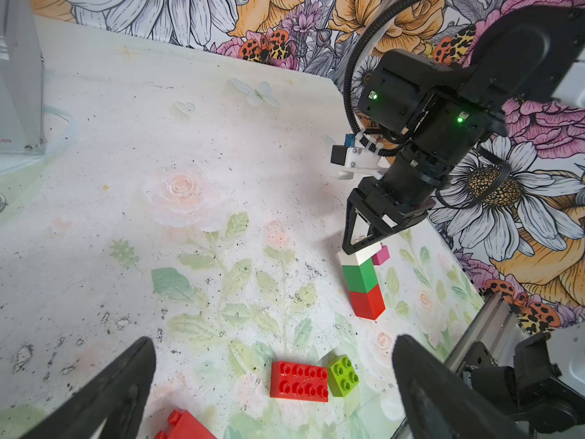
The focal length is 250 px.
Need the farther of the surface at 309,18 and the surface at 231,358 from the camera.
The surface at 309,18.
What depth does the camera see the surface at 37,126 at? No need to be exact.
25 centimetres.
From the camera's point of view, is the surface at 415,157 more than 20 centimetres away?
Yes.
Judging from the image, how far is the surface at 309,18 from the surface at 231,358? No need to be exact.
72 centimetres.
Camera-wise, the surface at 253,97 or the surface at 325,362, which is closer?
The surface at 325,362.
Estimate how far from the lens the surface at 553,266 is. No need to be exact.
56 centimetres.
